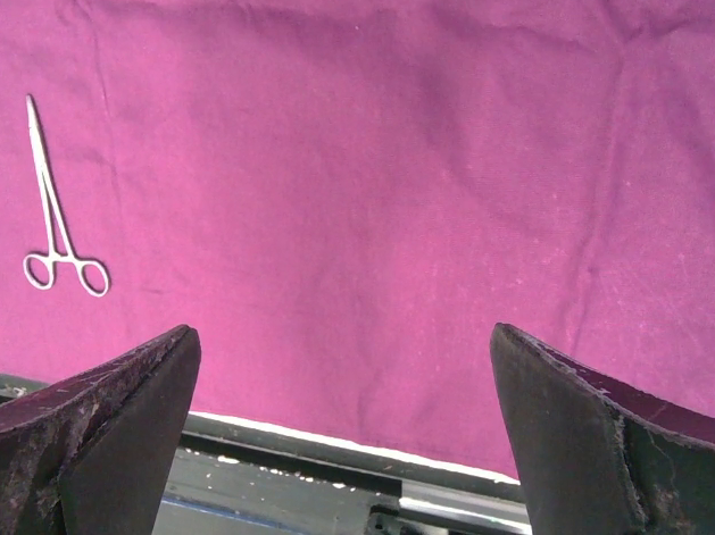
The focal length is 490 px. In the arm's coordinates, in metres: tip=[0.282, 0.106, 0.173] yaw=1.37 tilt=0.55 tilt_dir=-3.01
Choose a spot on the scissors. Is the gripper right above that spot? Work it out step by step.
Scissors: at (50, 257)
Spot straight below the gripper: (399, 211)
Offset right in the image ≈ -0.254 m
Offset up in the image ≈ -0.049 m
Image right, in the arm's axes = (cos(yaw), sin(yaw)) = (cos(1.37), sin(1.37)) = (0.199, 0.980)
Image up, in the arm's axes = (-sin(yaw), cos(yaw)) = (-0.980, 0.199)
Move = offset right · image right + offset up · image up = -0.254 · (0.199, 0.980) + (-0.049) · (-0.980, 0.199) = (-0.003, -0.259) m
Goal = tip + move = (0.282, 0.106) + (-0.003, -0.259) = (0.279, -0.153) m
Length of the move = √((-0.003)² + (-0.259)²) = 0.259 m
Lined up (within 0.02 m)? 0.259 ≥ 0.02, so no
